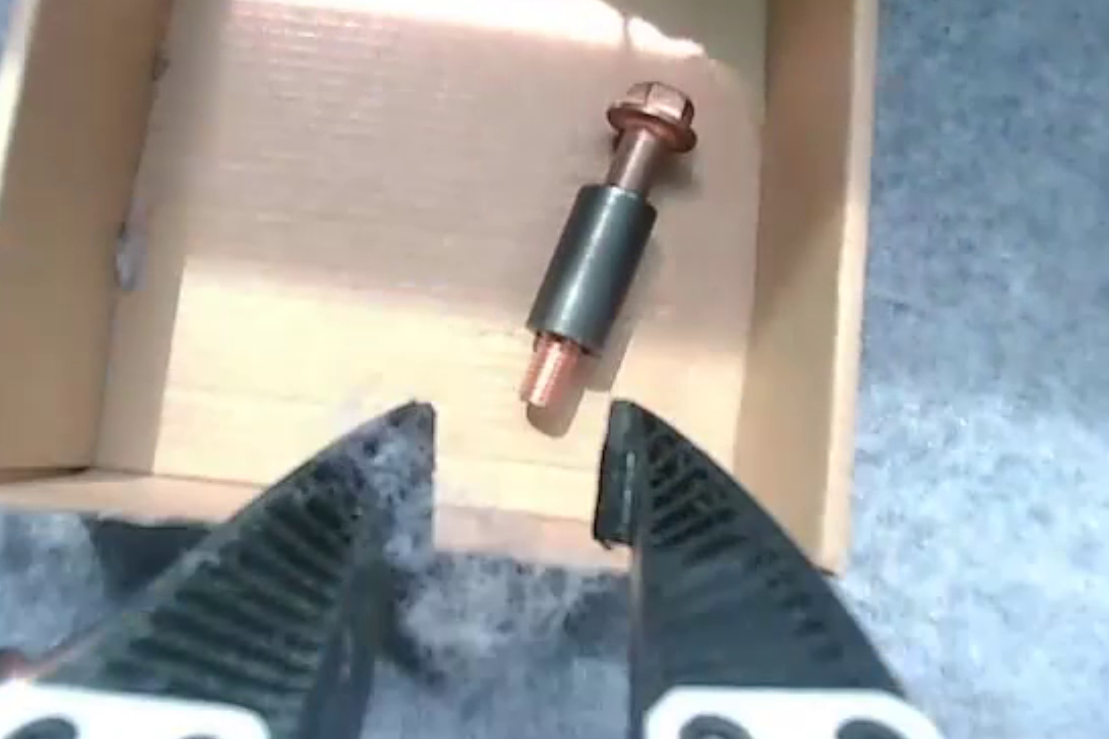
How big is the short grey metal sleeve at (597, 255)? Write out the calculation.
True size ≈ 3.3 cm
Endpoints: (564, 337), (624, 190)
Size in the image = √((624 − 564)² + (337 − 190)²) = 159 px
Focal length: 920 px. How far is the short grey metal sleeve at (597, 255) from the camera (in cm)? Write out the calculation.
Distance from the camera = focal length × true size / size in the image = 920 × 3.3 / 159 = 19.1 cm
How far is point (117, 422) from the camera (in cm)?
19.8
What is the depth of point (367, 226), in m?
0.208
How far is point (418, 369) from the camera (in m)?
0.202
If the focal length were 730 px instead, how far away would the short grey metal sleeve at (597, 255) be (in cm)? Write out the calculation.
Distance from the camera = focal length × true size / size in the image = 730 × 3.3 / 159 = 15.2 cm
